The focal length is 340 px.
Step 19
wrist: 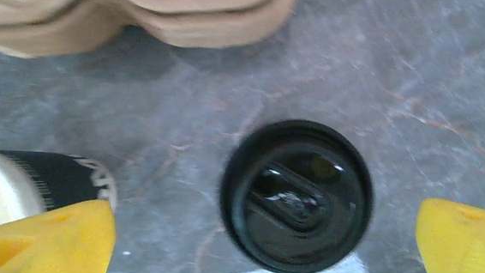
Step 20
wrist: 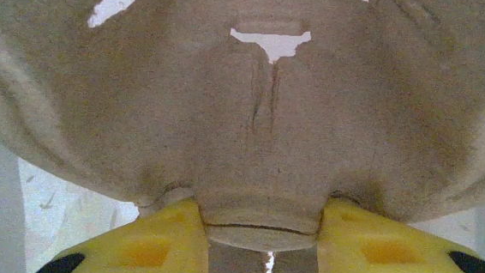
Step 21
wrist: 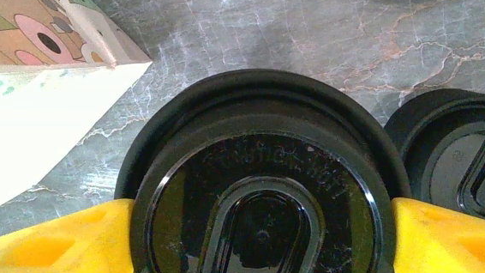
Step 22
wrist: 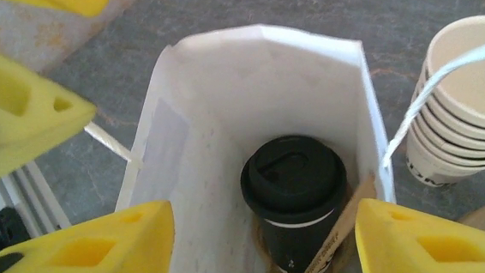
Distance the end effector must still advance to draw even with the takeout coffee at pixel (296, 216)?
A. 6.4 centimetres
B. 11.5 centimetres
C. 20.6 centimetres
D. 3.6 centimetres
B
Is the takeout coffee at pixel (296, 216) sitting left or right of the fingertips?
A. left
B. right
B
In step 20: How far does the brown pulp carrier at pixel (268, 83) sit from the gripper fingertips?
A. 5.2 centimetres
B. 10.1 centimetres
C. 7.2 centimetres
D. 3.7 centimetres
D
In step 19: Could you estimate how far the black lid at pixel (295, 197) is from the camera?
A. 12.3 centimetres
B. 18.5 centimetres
B
